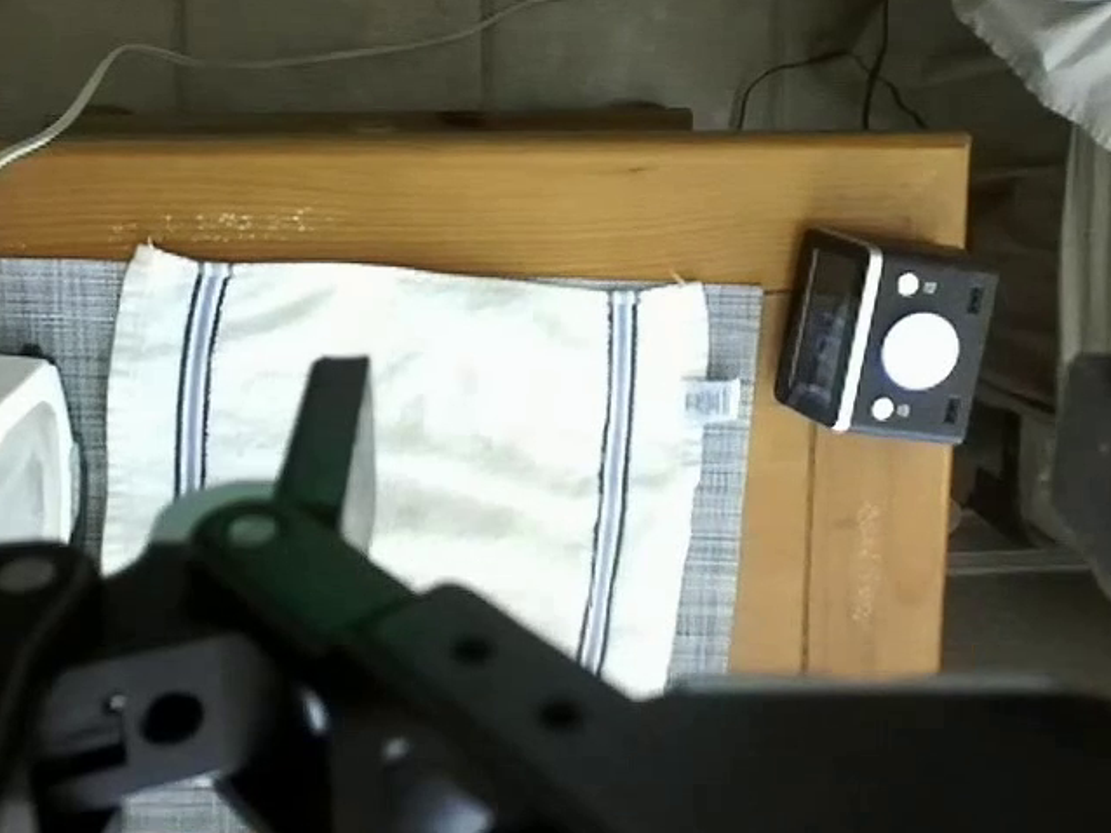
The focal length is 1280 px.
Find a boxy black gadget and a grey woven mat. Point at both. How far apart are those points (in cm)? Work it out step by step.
Boxy black gadget: pixel (960, 284), depth ~ 64.3 cm
Grey woven mat: pixel (46, 300), depth ~ 66.8 cm
Offset in the image plane ~ 46.8 cm
Depth offset = 66.8 - 64.3 = 2.5 cm
Total distance = sqrt(offset in the image plane**2 + depth offset**2) = sqrt(46.8**2 + 2.5**2) = 46.9 cm
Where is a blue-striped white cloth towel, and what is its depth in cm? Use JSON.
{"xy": [488, 452], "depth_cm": 69.5}
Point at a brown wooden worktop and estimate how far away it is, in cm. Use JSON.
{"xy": [437, 196], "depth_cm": 67.4}
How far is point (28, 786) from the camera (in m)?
0.091
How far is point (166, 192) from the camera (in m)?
0.664
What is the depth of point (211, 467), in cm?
68.7
